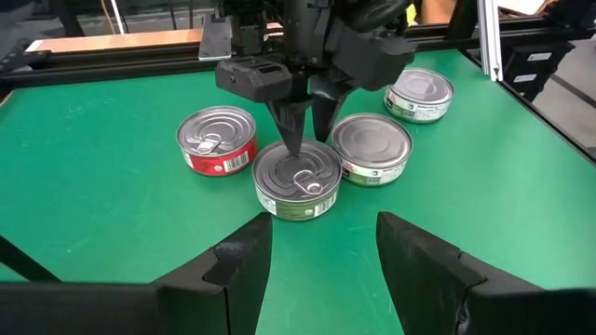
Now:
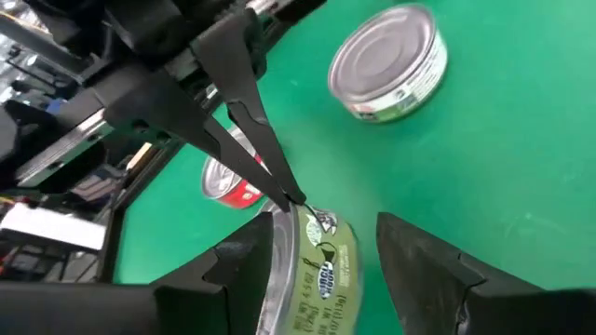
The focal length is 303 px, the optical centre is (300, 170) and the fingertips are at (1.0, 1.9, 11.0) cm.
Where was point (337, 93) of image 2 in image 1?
[335, 142]
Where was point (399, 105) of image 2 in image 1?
[369, 179]
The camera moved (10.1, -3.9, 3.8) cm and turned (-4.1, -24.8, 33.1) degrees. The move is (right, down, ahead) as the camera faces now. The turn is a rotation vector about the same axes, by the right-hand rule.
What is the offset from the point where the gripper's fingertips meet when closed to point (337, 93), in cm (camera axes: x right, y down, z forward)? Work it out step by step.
Match in image 1: (335, 142)
Lens distortion: small
With the camera's turn undone = (335, 142) rotated by (4.1, 24.8, -33.1) degrees = (445, 57)
Parallax in x = 445 - 337 = 108 px
Pixels from centre = 445 - 300 = 145 px
Depth = (focal length * move right - pixels from centre * move ahead) / parallax = (303 * 10.1 - 145 * 3.8) / 108 = (3060.3 - 551) / 108 = 2509.3 / 108 = 23.2 cm
Right of the camera = (x - centre x) * depth / focal length = (337 - 300) * 23.2 / 303 = 2.8 cm
Down from the camera = (y - centre y) * depth / focal length = (93 - 170) * 23.2 / 303 = -5.9 cm
Offset = (right, down, depth) - fingertips = (2.8, -5.9, 23.2) - (1.0, 1.9, 11.0) = (1.8, -7.8, 12.2) cm
Would the fingertips close on that exact spot? no
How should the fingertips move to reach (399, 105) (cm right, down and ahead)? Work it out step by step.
Match in image 1: (369, 179)
Lens distortion: small
With the camera's turn undone = (369, 179) rotated by (4.1, 24.8, -33.1) degrees = (510, 67)
Parallax in x = 510 - 399 = 111 px
Pixels from centre = 510 - 300 = 210 px
Depth = (focal length * move right - pixels from centre * move ahead) / parallax = (303 * 10.1 - 210 * 3.8) / 111 = (3060.3 - 798) / 111 = 2262.3 / 111 = 20.4 cm
Right of the camera = (x - centre x) * depth / focal length = (399 - 300) * 20.4 / 303 = 6.7 cm
Down from the camera = (y - centre y) * depth / focal length = (105 - 170) * 20.4 / 303 = -4.4 cm
Offset = (right, down, depth) - fingertips = (6.7, -4.4, 20.4) - (1.0, 1.9, 11.0) = (5.7, -6.3, 9.4) cm
Would the fingertips close on that exact spot? no
